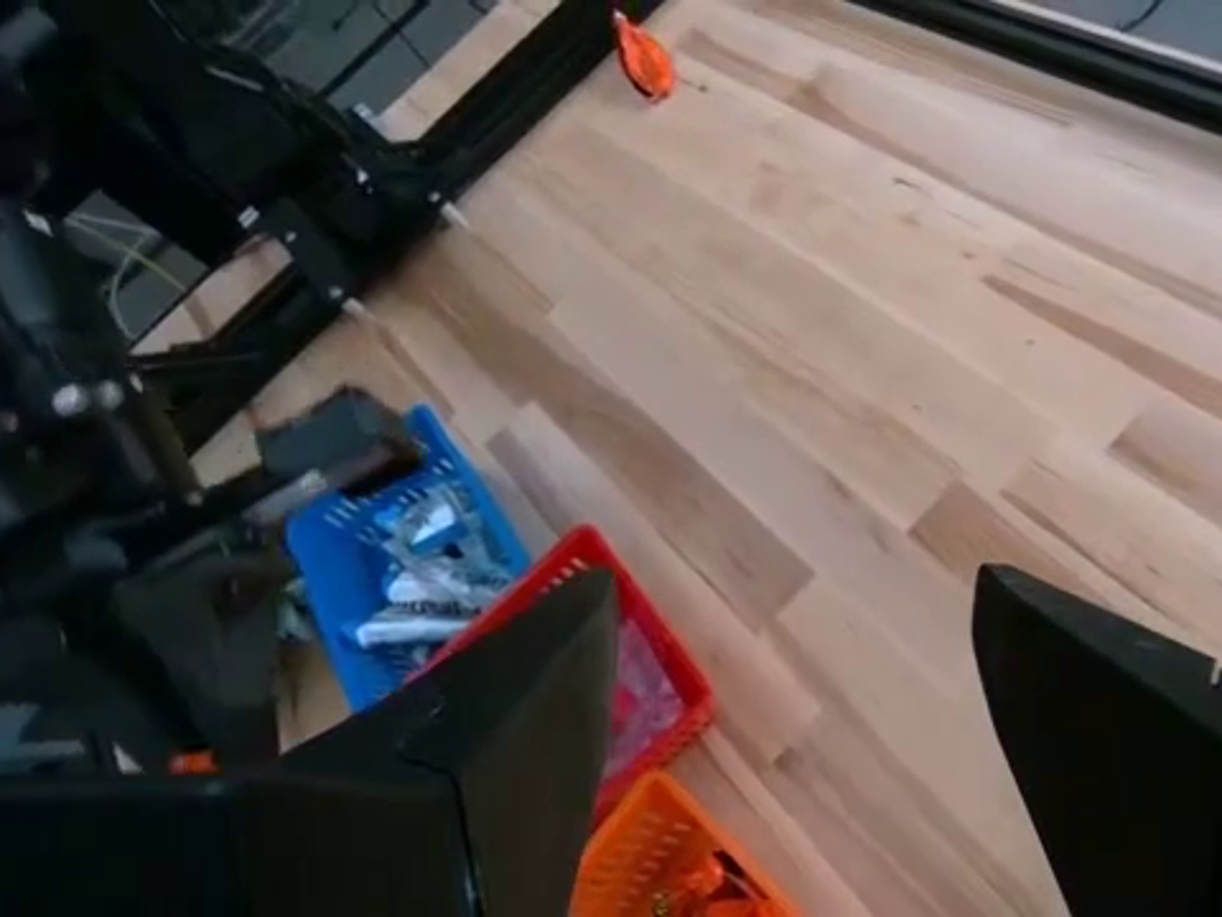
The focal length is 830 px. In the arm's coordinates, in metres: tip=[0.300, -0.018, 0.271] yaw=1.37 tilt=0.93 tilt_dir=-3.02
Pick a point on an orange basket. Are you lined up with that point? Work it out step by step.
Orange basket: at (658, 836)
Going straight down, the gripper lands at: (1027, 813)
Error right in the image ≈ -0.152 m
Error up in the image ≈ -0.006 m
Image right, in the arm's axes = (cos(yaw), sin(yaw)) = (cos(1.37), sin(1.37)) = (0.199, 0.980)
Image up, in the arm's axes = (-sin(yaw), cos(yaw)) = (-0.980, 0.199)
Move = error right × image right + error up × image up = -0.152 × (0.199, 0.980) + (-0.006) × (-0.980, 0.199) = (-0.024, -0.150) m
New position = tip + move = (0.300, -0.018) + (-0.024, -0.150) = (0.276, -0.168) m
Length of the move = √((-0.024)² + (-0.150)²) = 0.152 m
Lined up (within 0.02 m)? 0.152 ≥ 0.02, so no
